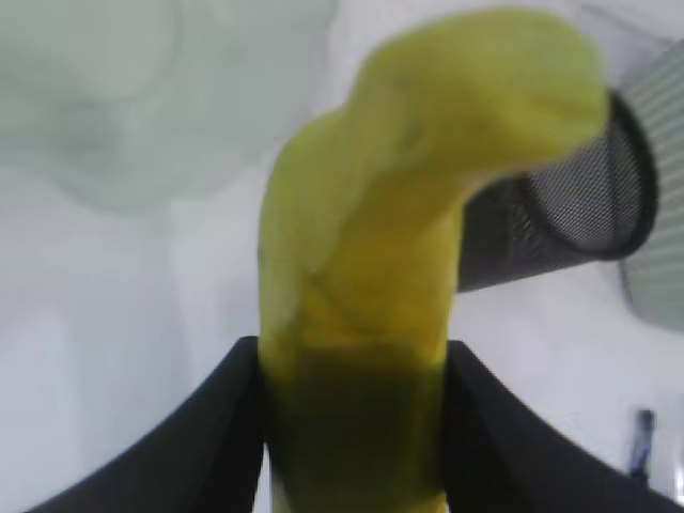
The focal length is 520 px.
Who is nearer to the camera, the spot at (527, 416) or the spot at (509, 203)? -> The spot at (527, 416).
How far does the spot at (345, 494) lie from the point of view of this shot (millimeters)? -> 97 millimetres.
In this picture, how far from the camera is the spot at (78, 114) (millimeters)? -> 238 millimetres.
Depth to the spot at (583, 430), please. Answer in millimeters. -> 319 millimetres.
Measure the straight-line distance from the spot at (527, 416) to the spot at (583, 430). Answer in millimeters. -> 274 millimetres.
